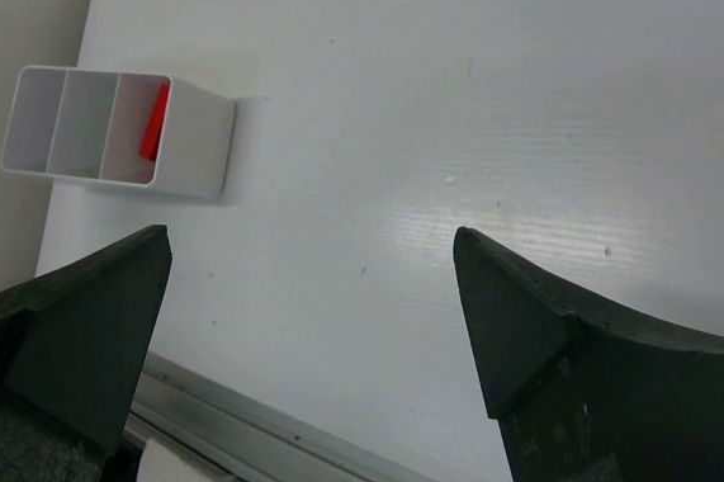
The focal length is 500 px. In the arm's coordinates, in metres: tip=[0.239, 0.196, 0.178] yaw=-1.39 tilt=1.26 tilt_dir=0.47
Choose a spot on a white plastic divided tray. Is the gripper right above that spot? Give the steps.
White plastic divided tray: at (77, 122)
Going straight down, the gripper lands at: (523, 274)
Error right in the image ≈ -0.331 m
Error up in the image ≈ 0.142 m
Image right, in the arm's axes = (cos(yaw), sin(yaw)) = (cos(-1.39), sin(-1.39)) = (0.180, -0.984)
Image up, in the arm's axes = (-sin(yaw), cos(yaw)) = (0.984, 0.180)
Move = error right × image right + error up × image up = -0.331 × (0.180, -0.984) + 0.142 × (0.984, 0.180) = (0.080, 0.351) m
Goal = tip + move = (0.239, 0.196) + (0.080, 0.351) = (0.319, 0.547) m
Length of the move = √(0.080² + 0.351²) = 0.360 m
Lined up (within 0.02 m)? 0.360 ≥ 0.02, so no
